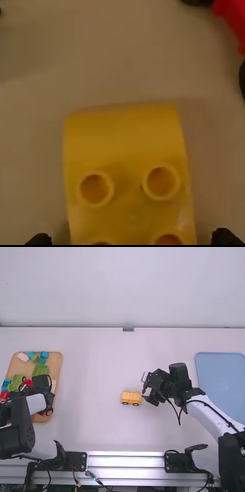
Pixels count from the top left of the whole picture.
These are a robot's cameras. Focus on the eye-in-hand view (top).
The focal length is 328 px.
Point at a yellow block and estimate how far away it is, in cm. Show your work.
Position in the image: (133, 220)
Edges: (68, 220), (193, 207)
Size in pixels = √((193 - 68)² + (220 - 207)²) = 126 px
True size ≈ 3.1 cm
Depth = focal length × true size / size in pixels = 328 × 3.1 / 126 = 8.1 cm
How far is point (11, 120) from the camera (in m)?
0.106
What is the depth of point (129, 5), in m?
0.111
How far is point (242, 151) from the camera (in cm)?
10.6
